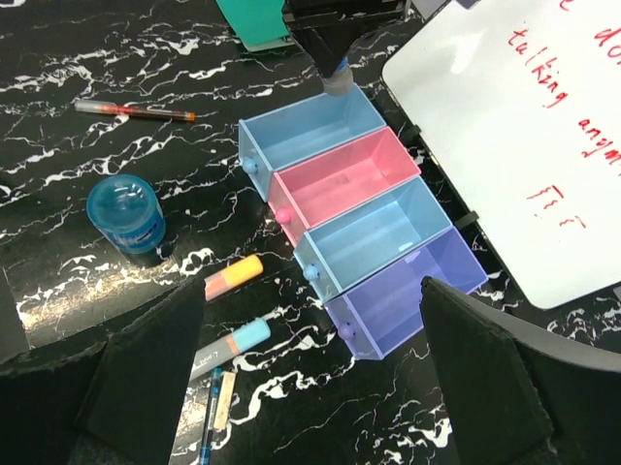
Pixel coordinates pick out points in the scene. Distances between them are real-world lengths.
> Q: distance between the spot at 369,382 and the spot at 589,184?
347 millimeters
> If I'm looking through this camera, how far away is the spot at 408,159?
469 millimeters
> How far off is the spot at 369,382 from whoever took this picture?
440 millimeters
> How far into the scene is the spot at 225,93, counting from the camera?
526 millimeters
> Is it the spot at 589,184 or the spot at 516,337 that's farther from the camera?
The spot at 589,184
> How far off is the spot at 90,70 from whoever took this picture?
493 millimeters
